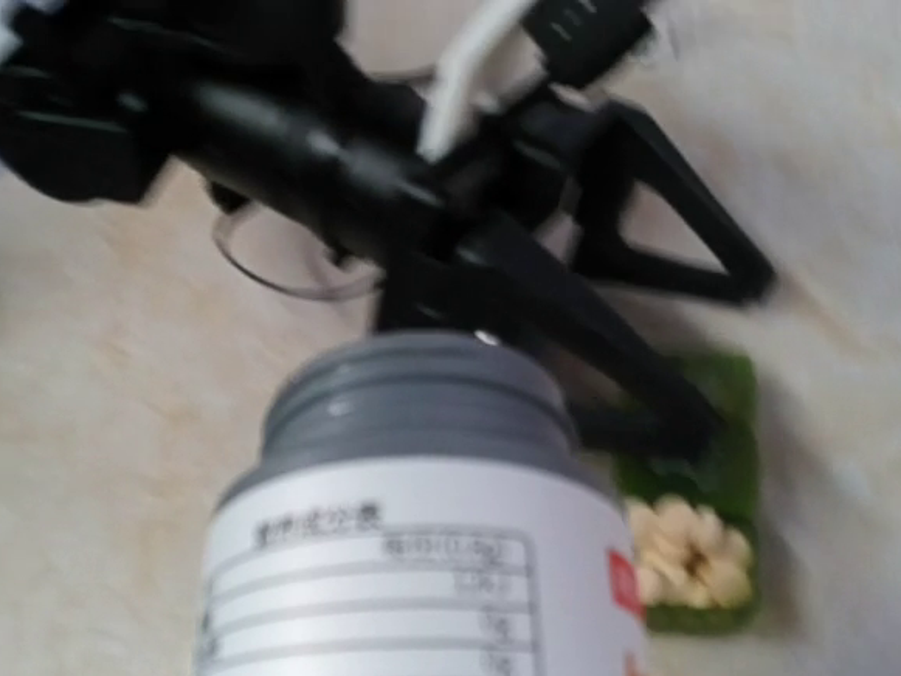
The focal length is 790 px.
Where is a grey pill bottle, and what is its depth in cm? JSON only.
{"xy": [419, 574], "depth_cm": 6.6}
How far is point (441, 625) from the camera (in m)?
0.064
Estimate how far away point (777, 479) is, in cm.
23.5
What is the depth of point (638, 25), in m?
0.191
